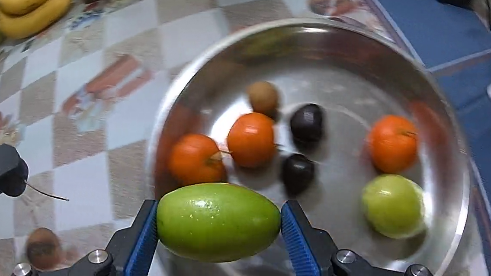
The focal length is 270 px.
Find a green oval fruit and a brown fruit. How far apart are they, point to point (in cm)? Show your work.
Green oval fruit: pixel (219, 222), depth ≈ 10.1 cm
Brown fruit: pixel (263, 97), depth ≈ 18.5 cm
Difference across the image ≈ 7.0 cm
Depth difference = 18.5 − 10.1 = 8.4 cm
Straight-line distance = √(difference across the image² + depth difference²) = √(7.0² + 8.4²) = 10.9 cm
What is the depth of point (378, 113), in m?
0.185
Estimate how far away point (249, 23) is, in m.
0.238
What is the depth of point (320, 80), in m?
0.203
